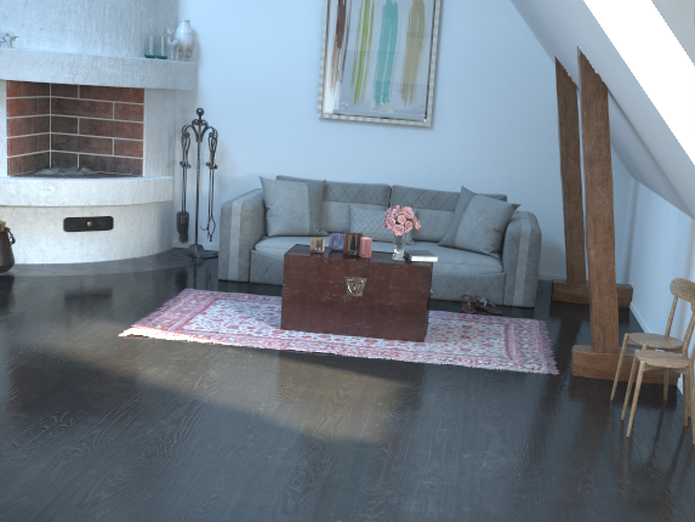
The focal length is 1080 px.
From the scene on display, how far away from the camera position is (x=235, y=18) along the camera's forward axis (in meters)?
9.25

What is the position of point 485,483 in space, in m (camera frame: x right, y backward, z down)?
(0.58, -4.43, 0.93)

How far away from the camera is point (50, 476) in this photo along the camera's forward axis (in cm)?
427

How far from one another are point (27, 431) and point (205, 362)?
1409 millimetres

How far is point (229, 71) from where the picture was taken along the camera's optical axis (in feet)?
30.6

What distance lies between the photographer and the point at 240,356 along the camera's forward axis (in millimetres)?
6188

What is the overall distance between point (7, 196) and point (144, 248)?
4.17 ft

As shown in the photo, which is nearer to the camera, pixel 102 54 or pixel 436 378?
pixel 436 378

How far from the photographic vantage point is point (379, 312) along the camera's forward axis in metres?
6.77

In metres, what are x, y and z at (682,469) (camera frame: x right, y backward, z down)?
(1.52, -4.73, 0.94)

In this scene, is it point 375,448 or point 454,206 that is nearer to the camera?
point 375,448

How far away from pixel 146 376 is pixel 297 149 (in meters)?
4.05

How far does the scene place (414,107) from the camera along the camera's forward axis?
30.0 ft

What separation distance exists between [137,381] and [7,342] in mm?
1029

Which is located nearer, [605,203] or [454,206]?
[605,203]

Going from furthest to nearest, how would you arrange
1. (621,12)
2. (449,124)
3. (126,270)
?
(449,124) → (126,270) → (621,12)

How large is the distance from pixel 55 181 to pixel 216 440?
4.16 m

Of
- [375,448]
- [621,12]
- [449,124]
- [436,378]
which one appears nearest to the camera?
[621,12]

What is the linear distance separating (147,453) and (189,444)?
0.67 feet

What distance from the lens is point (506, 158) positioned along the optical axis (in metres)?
9.14

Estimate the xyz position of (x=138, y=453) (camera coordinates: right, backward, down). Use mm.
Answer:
(-877, -4569, 812)

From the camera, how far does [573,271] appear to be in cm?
831

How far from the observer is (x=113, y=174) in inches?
353
